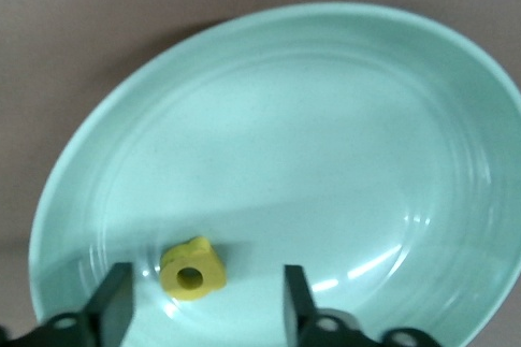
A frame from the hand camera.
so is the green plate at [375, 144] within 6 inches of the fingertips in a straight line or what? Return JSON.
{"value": true}
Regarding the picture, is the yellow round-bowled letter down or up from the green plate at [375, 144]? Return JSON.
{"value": "down"}
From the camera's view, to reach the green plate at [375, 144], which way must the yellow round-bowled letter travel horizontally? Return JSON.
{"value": "right"}
